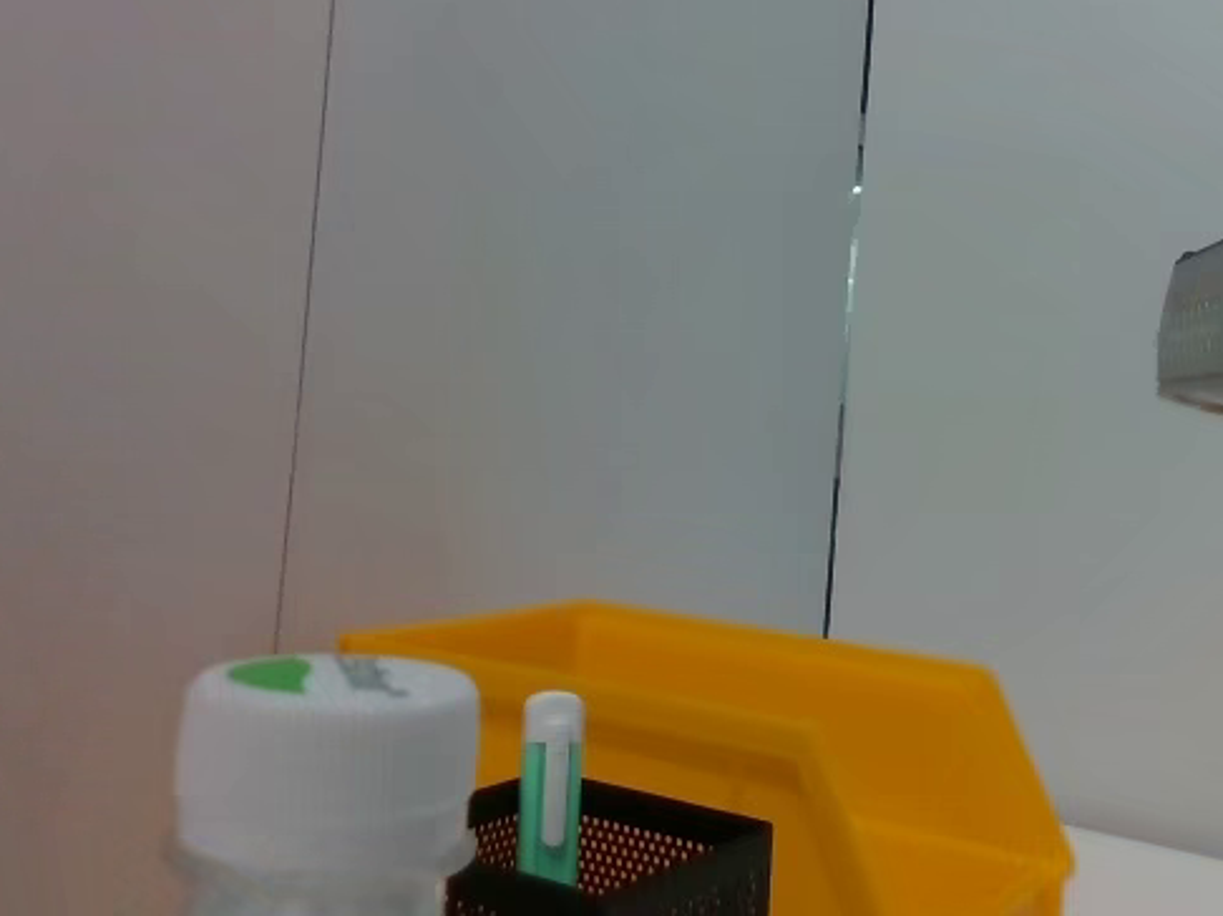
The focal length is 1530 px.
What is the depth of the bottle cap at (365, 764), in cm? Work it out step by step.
True size ≈ 3.0 cm
Edges: (177, 762), (474, 766)
Size in pixels = √((474 - 177)² + (766 - 762)²) = 297 px
Depth = focal length × true size / size in pixels = 1530 × 3.0 / 297 = 15.5 cm
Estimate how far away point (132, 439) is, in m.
0.511
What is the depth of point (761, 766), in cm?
43.6
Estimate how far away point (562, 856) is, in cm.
36.7
